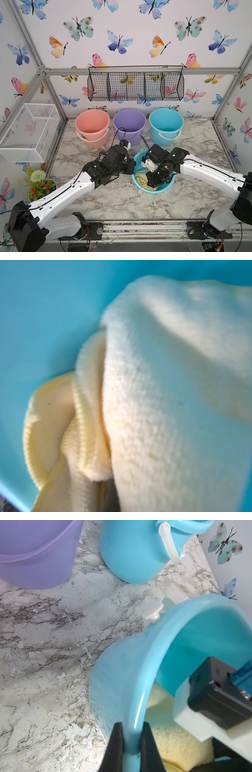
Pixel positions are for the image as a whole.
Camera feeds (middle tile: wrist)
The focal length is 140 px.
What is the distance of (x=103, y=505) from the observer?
70mm

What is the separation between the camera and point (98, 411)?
0.072 m

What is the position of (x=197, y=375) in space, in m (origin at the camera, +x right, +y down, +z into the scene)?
(0.032, -0.004, 0.062)

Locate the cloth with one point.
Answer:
[166, 392]

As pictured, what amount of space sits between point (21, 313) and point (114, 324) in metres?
0.037

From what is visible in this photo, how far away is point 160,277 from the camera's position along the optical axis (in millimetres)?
70

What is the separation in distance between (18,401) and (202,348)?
92 mm

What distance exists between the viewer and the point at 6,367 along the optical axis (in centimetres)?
6.8

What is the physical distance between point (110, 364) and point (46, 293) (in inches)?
1.35

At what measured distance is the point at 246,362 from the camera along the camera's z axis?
6.1 centimetres

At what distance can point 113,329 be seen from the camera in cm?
6.9

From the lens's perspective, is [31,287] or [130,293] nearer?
[31,287]

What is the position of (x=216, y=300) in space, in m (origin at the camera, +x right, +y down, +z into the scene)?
(0.040, -0.035, 0.063)

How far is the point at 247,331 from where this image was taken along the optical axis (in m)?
0.060

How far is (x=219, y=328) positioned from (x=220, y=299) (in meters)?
0.015

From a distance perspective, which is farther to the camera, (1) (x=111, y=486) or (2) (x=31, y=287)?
(1) (x=111, y=486)

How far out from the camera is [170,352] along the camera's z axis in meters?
0.063
